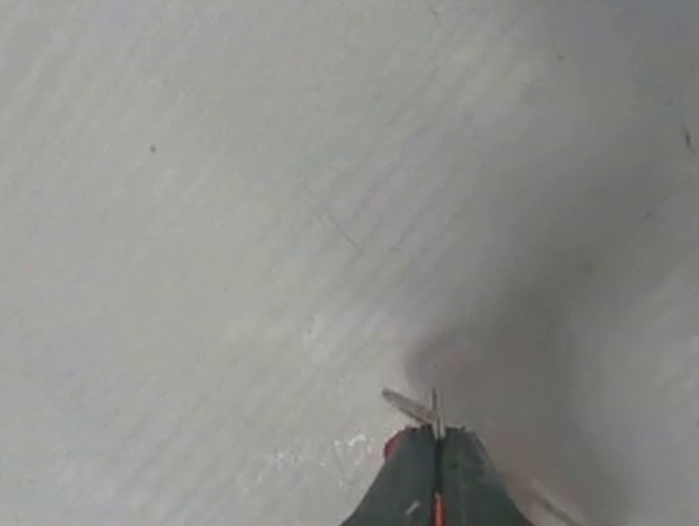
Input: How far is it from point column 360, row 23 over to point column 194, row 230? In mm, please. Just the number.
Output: 47
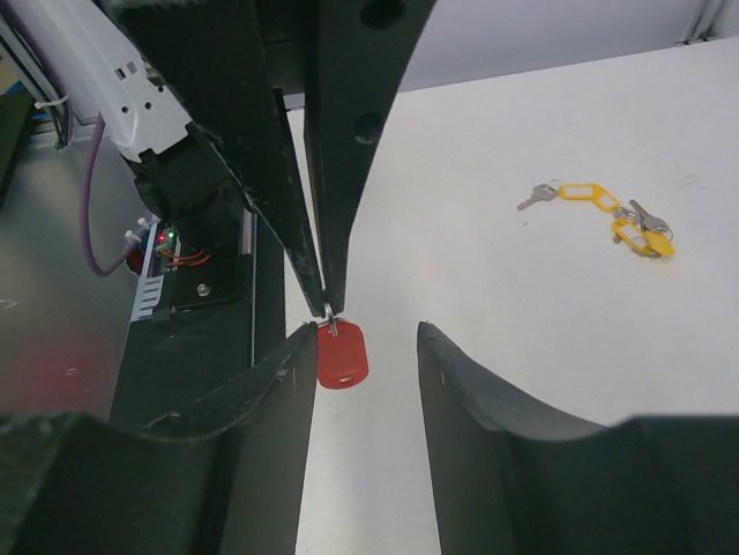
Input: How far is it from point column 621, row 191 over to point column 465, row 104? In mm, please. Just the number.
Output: 248
